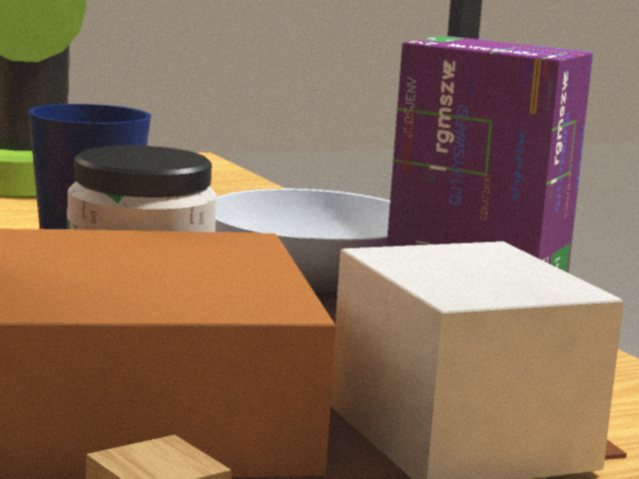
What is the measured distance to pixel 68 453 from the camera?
23.11 inches

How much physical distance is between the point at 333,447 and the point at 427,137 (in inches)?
8.92

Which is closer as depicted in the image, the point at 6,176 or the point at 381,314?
the point at 381,314

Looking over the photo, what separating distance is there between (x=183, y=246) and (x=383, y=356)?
0.431 feet

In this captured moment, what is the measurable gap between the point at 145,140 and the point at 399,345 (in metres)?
0.295

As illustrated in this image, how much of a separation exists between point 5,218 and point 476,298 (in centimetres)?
54.1

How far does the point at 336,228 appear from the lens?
38.61 inches

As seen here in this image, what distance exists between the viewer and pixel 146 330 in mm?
580

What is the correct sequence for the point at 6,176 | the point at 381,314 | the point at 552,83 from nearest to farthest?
the point at 381,314
the point at 552,83
the point at 6,176

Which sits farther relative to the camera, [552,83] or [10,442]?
[552,83]

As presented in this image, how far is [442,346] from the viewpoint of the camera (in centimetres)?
58.8

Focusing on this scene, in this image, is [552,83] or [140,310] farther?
[552,83]

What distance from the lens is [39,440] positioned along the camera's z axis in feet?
1.913

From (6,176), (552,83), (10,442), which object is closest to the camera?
(10,442)

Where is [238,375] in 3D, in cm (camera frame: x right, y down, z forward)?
(-3.5, 5.8, 59.3)

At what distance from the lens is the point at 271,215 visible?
3.208ft

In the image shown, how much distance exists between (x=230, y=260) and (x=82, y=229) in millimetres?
108

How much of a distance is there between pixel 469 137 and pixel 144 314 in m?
0.270

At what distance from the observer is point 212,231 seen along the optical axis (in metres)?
0.773

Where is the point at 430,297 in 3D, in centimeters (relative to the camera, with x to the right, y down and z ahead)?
(4.8, 2.5, 60.3)

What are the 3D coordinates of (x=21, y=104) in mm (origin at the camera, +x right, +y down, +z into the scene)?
(-241, -109, 1117)

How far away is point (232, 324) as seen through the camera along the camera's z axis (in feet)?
1.925

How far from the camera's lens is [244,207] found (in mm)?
966
